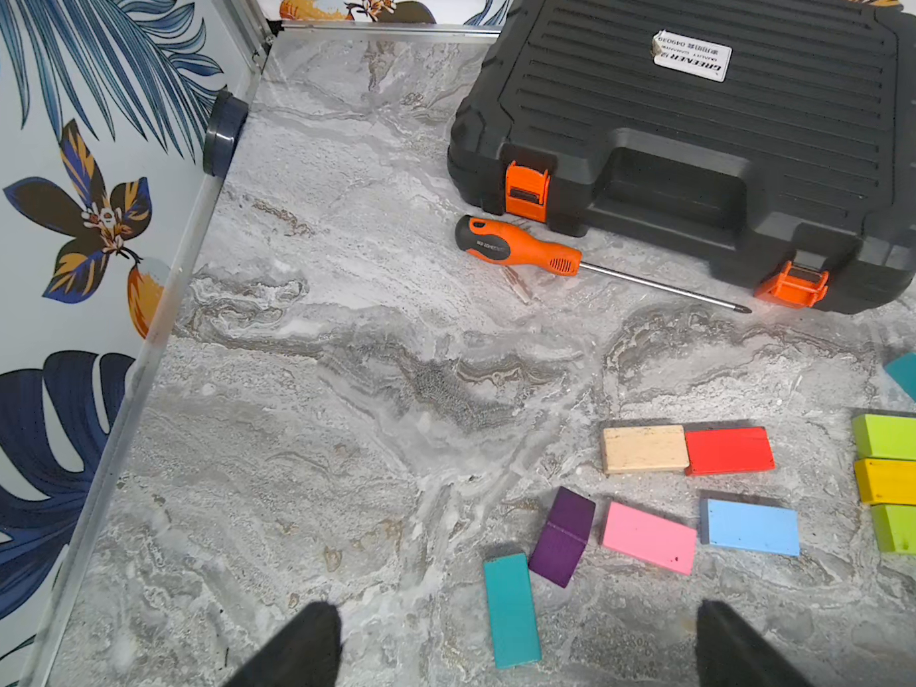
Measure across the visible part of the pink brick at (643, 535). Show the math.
Real span ≈ 6.0 cm
Edge pixels: (606, 523), (693, 553)
Span in pixels = sqrt((693 - 606)^2 + (553 - 523)^2) = 92 px
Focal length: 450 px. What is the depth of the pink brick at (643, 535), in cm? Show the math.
Distance = focal length * real span / span in pixels = 450 * 6.0 / 92 = 29.3 cm
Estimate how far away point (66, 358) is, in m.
0.346
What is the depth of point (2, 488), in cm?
30.7
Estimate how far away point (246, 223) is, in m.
0.417
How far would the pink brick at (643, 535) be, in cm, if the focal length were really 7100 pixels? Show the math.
Distance = focal length * real span / span in pixels = 7100 * 6.0 / 92 = 463.0 cm
